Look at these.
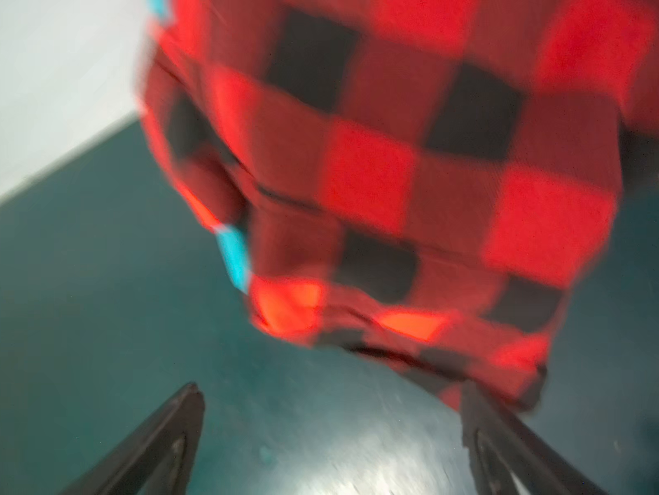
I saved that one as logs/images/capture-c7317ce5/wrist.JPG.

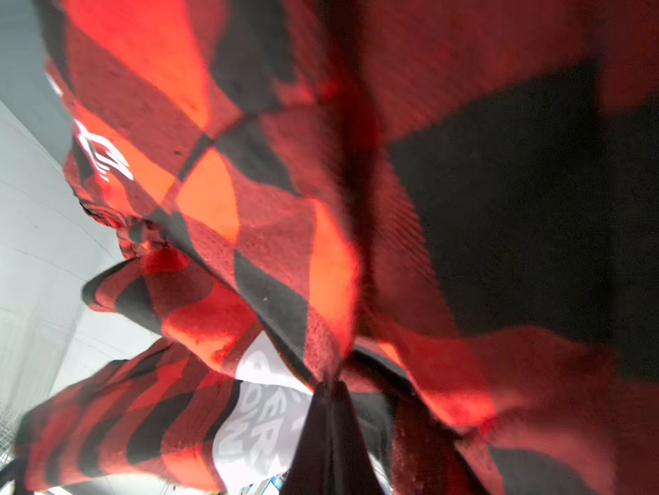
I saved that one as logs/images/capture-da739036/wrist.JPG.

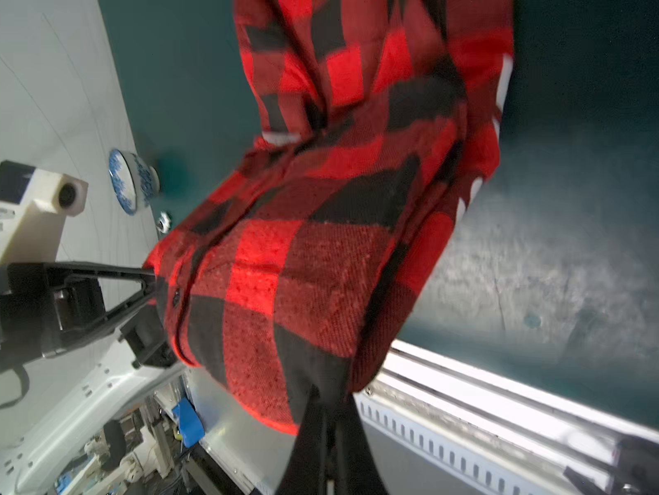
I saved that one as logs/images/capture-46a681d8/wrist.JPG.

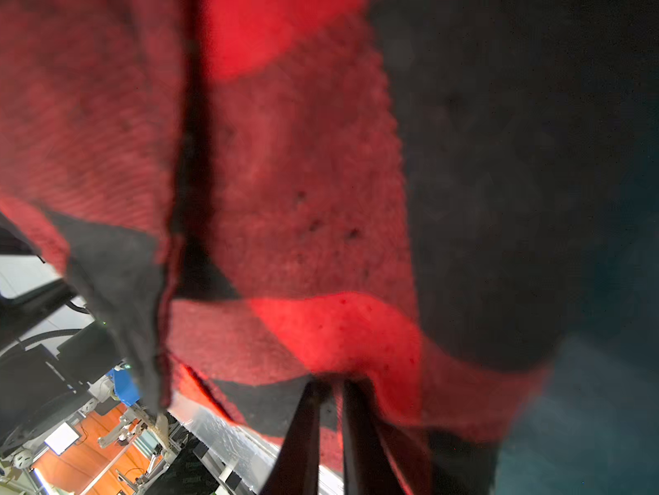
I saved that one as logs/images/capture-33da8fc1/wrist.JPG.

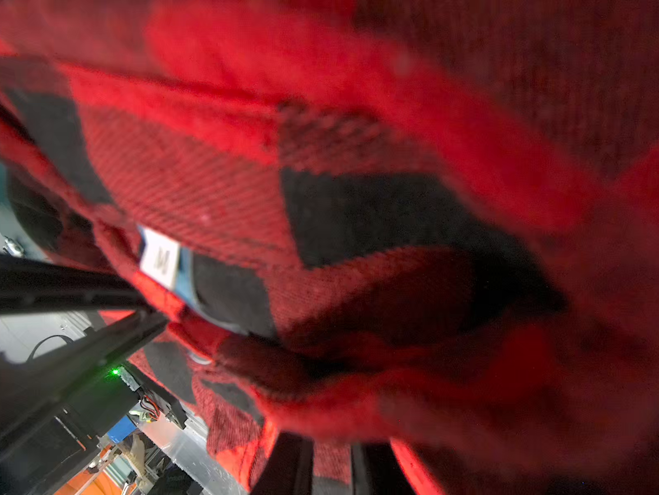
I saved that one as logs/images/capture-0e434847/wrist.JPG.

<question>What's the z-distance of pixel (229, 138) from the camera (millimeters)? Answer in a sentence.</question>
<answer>That's 46 millimeters.</answer>
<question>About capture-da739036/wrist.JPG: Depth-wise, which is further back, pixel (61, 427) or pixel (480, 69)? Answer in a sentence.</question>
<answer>Pixel (61, 427) is the more distant one.</answer>
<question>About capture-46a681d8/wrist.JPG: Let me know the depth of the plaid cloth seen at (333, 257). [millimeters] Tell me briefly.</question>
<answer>Roughly 97 millimeters.</answer>
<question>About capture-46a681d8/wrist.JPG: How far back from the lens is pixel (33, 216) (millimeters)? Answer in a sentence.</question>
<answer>I'd say 206 millimeters.</answer>
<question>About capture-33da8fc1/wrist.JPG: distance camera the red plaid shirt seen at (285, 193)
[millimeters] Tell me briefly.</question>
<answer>About 52 millimeters from the camera.</answer>
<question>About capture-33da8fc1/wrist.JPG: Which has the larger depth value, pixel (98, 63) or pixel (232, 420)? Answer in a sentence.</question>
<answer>I think pixel (232, 420).</answer>
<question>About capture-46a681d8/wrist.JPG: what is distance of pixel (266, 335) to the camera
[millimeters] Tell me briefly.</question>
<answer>Roughly 102 millimeters.</answer>
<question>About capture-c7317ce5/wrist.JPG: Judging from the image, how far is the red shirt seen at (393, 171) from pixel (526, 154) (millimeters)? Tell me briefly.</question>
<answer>Best guess: 61 millimeters.</answer>
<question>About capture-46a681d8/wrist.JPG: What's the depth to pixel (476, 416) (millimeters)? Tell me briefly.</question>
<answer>About 267 millimeters.</answer>
